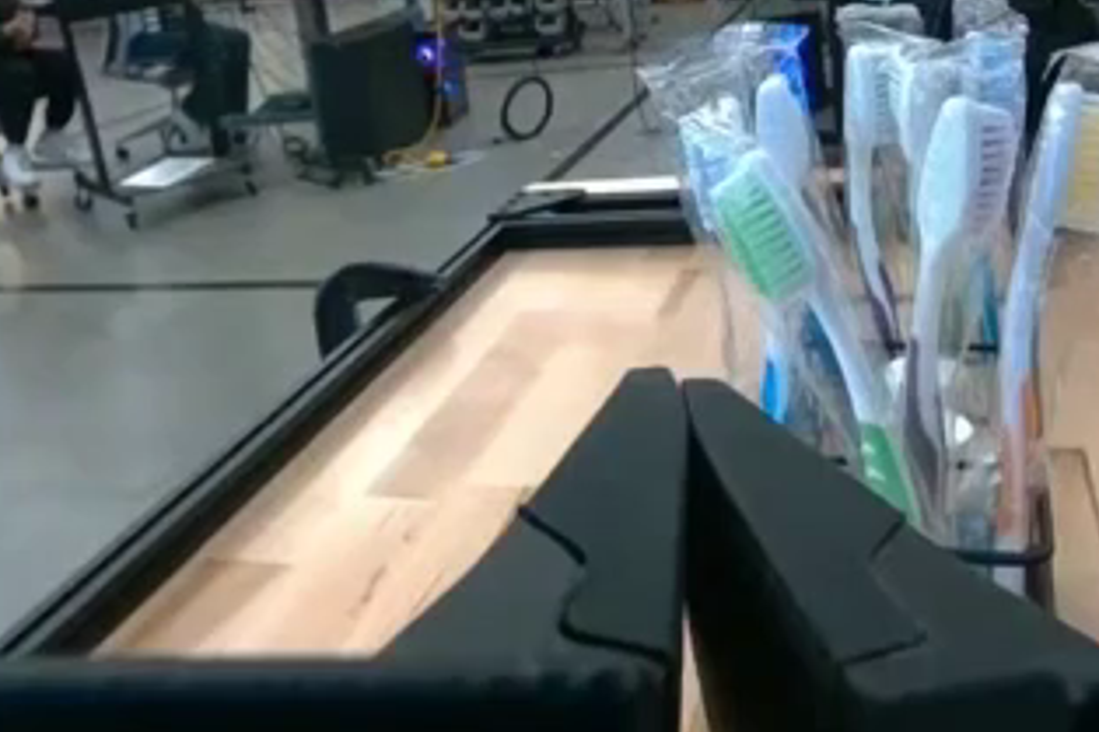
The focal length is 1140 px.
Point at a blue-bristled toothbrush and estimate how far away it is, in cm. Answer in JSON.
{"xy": [964, 183], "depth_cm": 25.0}
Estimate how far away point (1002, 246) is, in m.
0.259
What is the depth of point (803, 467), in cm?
8.5
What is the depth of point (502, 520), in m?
0.476
